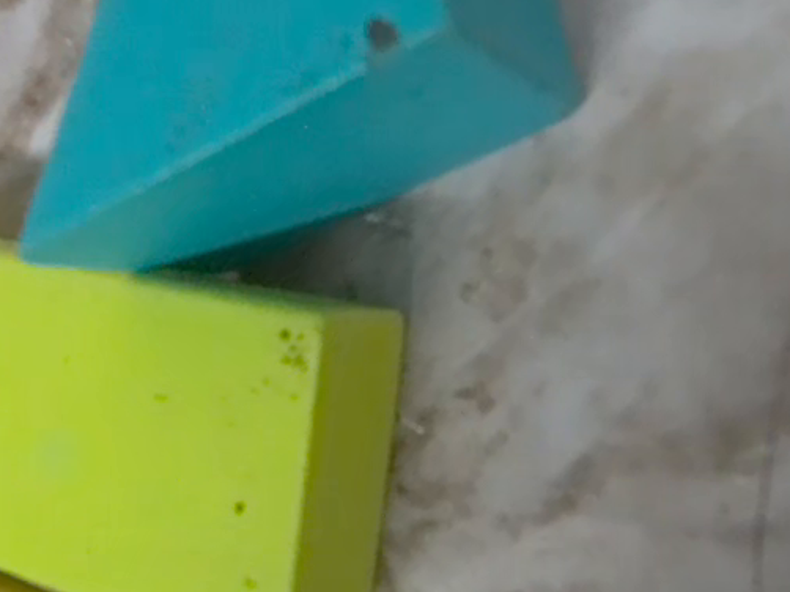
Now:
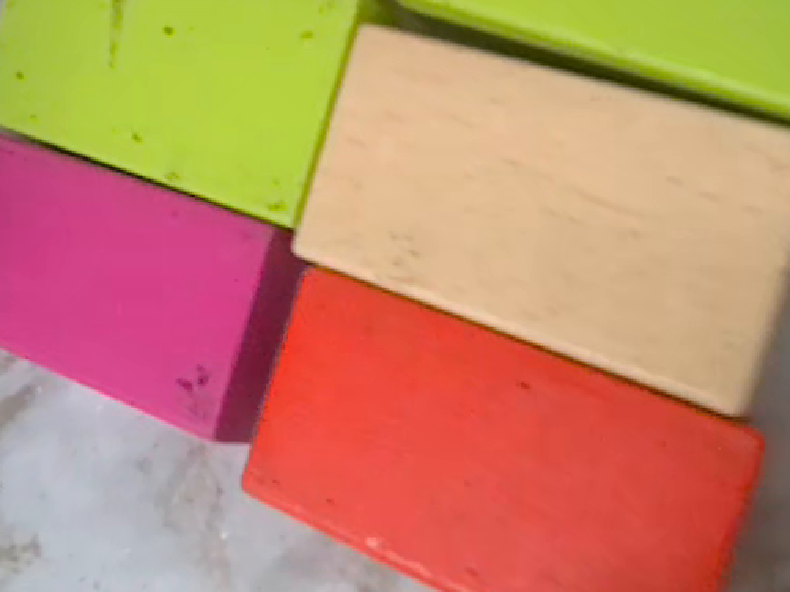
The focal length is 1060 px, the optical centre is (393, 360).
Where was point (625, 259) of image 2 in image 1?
out of view
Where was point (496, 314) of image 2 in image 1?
out of view
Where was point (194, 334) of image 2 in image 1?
out of view
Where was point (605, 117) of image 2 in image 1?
out of view
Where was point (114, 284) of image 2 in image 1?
out of view
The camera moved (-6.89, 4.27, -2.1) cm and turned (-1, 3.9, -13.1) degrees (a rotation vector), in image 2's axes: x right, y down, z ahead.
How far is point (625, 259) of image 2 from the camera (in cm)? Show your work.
Match in image 1: out of view, so can't triangulate
Depth ~ 11.9 cm
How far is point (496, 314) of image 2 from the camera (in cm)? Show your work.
Match in image 1: out of view, so can't triangulate
Depth ~ 12.5 cm
